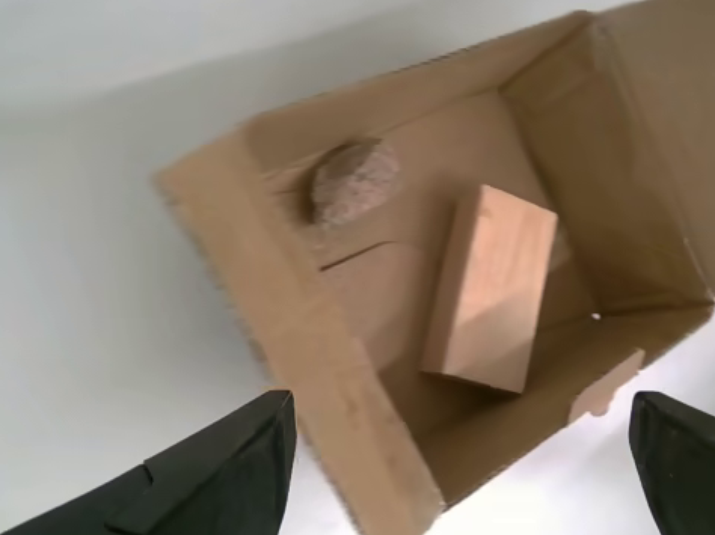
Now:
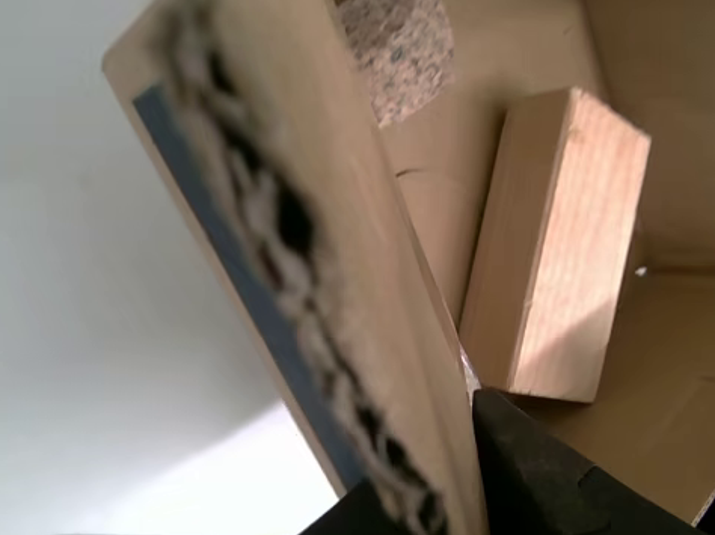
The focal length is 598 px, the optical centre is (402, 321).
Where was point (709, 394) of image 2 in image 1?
[589, 377]
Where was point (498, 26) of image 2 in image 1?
[450, 154]
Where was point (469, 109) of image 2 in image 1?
[429, 205]
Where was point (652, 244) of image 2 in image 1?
[602, 296]
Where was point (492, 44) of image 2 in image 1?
[446, 165]
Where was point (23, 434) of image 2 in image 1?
[159, 373]
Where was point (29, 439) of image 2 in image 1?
[161, 376]
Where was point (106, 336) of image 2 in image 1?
[202, 327]
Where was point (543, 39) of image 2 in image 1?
[488, 159]
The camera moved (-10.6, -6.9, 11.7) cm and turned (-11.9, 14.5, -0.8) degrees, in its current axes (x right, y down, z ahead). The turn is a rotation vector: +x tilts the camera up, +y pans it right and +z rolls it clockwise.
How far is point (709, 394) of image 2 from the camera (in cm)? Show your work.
In image 1: (589, 377)
Lens distortion: small
With the camera's turn undone = (589, 377) rotated by (11.9, -14.5, 0.8) degrees = (432, 253)
Disparity in x = 432 - 709 = -277 px
Pixels from centre = 432 - 402 = 30 px
Depth = (focal length × move right - pixels from centre × move ahead) / disparity = (598 × (-10.6) - 30 × 11.7) / (-277) = (-6338.8 - 351) / (-277) = -6689.8 / (-277) = 24.2 cm
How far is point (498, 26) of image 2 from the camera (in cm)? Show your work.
In image 1: (450, 154)
Lens distortion: small
With the camera's turn undone = (450, 154) rotated by (11.9, -14.5, 0.8) degrees = (298, 6)
Disparity in x = 298 - 498 = -200 px
Pixels from centre = 298 - 402 = -104 px
Depth = (focal length × move right - pixels from centre × move ahead) / disparity = (598 × (-10.6) - (-104) × 11.7) / (-200) = (-6338.8 - (-1216.8)) / (-200) = -5122 / (-200) = 25.6 cm
